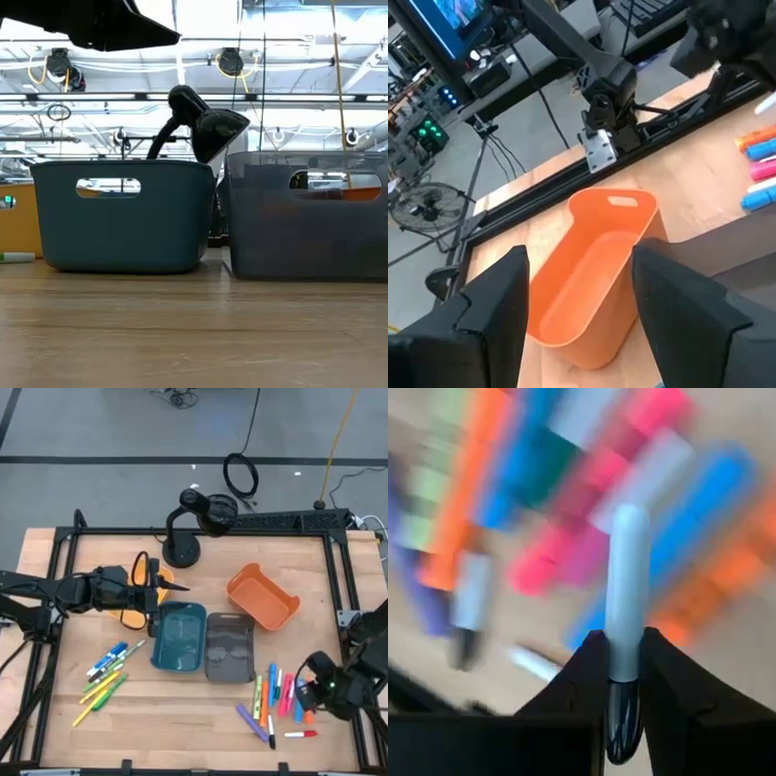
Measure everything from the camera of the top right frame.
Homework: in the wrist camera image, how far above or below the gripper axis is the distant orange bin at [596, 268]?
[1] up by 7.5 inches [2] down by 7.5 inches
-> 2
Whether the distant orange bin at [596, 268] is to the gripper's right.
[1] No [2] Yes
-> 2
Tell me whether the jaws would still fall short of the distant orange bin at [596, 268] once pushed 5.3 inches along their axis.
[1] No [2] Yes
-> 2
